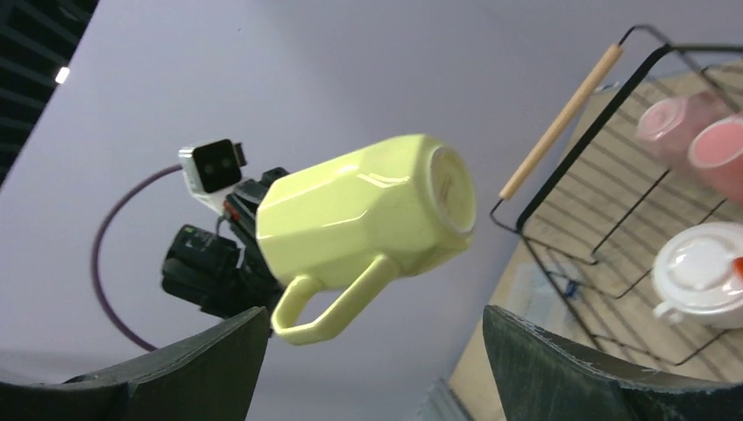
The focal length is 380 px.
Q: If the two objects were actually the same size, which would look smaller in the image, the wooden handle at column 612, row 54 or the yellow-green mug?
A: the wooden handle
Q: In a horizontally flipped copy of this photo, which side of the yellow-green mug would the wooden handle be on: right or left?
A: left
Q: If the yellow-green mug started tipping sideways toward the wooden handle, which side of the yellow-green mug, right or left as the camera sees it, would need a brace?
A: right
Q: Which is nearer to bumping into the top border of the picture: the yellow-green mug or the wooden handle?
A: the wooden handle
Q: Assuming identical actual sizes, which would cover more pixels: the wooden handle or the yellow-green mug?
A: the yellow-green mug
